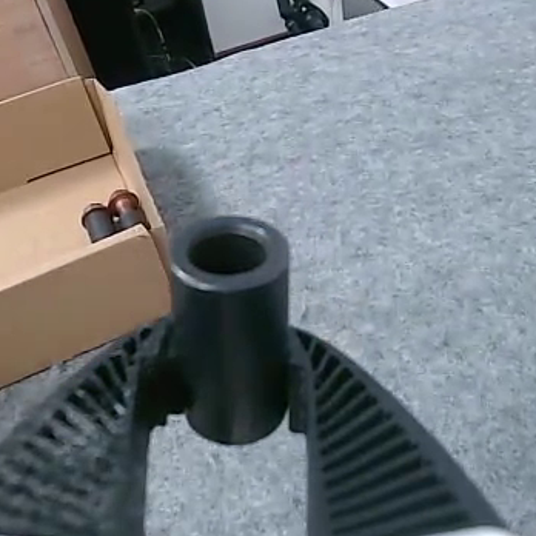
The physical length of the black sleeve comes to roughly 42 millimetres.
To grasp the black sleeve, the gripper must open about 19 millimetres.
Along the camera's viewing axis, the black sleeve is 111 millimetres out.
